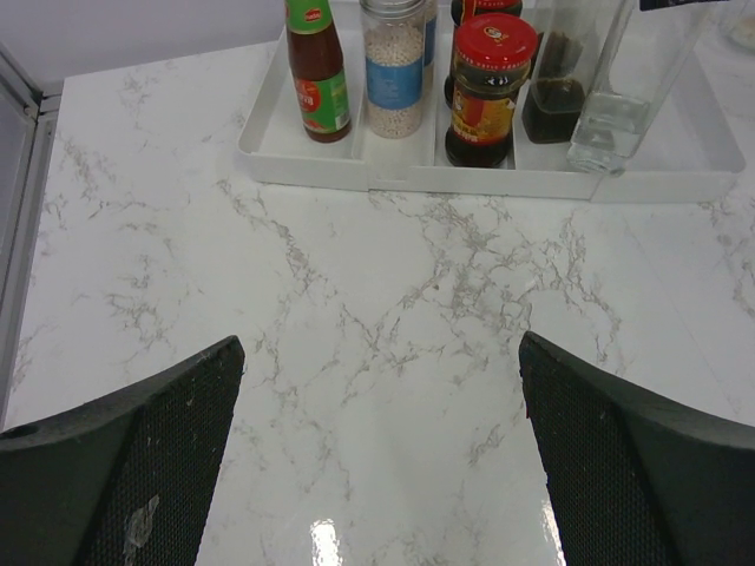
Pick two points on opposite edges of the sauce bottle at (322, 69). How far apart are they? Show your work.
Real span ≈ 4.7 cm
Endpoints: (293, 73), (342, 67)
Apparent span = √((342 - 293)² + (73 - 67)²) = 49 px
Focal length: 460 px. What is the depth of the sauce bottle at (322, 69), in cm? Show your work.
Depth = focal length × real span / apparent span = 460 × 4.7 / 49 = 44.1 cm
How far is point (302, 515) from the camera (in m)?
0.341
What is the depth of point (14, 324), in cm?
43.7
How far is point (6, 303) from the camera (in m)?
0.447
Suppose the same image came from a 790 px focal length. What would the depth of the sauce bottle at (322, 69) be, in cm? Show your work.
Depth = focal length × real span / apparent span = 790 × 4.7 / 49 = 75.8 cm
